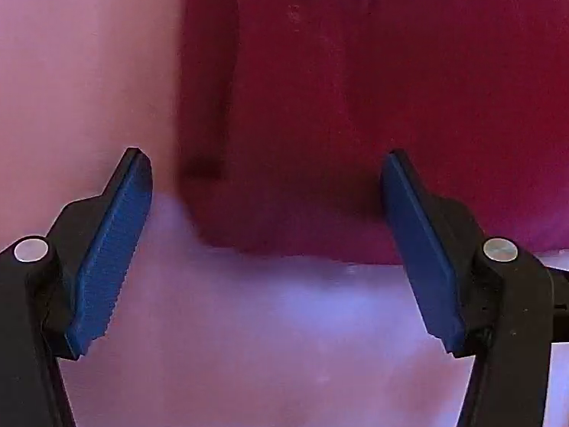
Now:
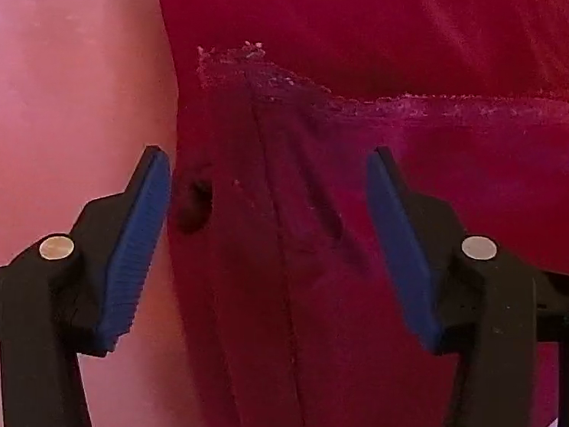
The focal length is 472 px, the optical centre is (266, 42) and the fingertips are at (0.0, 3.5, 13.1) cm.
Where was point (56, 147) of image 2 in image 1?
[9, 116]
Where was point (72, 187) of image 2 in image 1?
[23, 178]
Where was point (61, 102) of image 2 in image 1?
[26, 52]
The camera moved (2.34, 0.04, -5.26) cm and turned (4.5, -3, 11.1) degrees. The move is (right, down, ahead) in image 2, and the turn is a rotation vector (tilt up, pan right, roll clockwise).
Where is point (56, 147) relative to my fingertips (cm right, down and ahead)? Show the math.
In image 1: (9, 116)
Lens distortion: significant, but it mostly cancels in the depth
With the camera's turn undone = (9, 116) rotated by (-4.5, 3, -11.1) degrees = (58, 198)
Parallax in y = 198 − 147 = 51 px
Pixels from centre = 198 − 42 = 156 px
Depth = (focal length × move down − pixels from centre × move ahead) / parallax = (472 × 0.04 − 156 × (-5.26)) / 51 = (18.88 − (-820.56)) / 51 = 839.44 / 51 = 16.5 cm
Right of the camera ≈ -8.0 cm
Down from the camera ≈ 4.0 cm
From the fingertips = (right, down, depth) − fingertips = (-8.0, 4.0, 16.5) − (0.0, 3.5, 13.1) = (-8.0, 0.5, 3.4) cm
Between the fingers? no
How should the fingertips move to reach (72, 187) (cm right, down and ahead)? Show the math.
In image 1: (23, 178)
Lens distortion: significant, but it mostly cancels in the depth
With the camera's turn undone = (23, 178) rotated by (-4.5, 3, -11.1) degrees = (81, 258)
Parallax in y = 258 − 187 = 71 px
Pixels from centre = 258 − 42 = 216 px
Depth = (focal length × move down − pixels from centre × move ahead) / parallax = (472 × 0.04 − 216 × (-5.26)) / 71 = (18.88 − (-1136.16)) / 71 = 1155.04 / 71 = 16.3 cm
Right of the camera ≈ -7.4 cm
Down from the camera ≈ 5.5 cm
From the fingertips = (right, down, depth) − fingertips = (-7.4, 5.5, 16.3) − (0.0, 3.5, 13.1) = (-7.4, 2.0, 3.2) cm
Between the fingers? no
